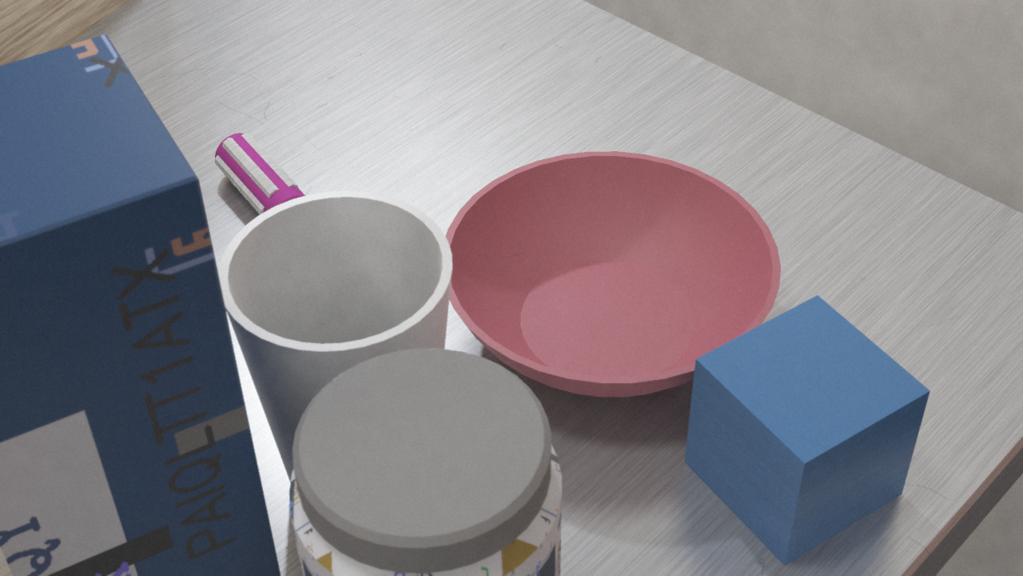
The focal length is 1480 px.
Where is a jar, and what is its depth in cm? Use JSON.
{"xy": [426, 472], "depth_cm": 38.8}
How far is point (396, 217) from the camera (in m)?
0.479
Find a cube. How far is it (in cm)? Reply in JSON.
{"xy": [802, 427], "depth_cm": 46.7}
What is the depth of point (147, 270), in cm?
35.7
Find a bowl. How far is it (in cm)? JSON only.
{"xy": [610, 270], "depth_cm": 59.2}
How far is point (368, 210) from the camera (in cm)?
48.2
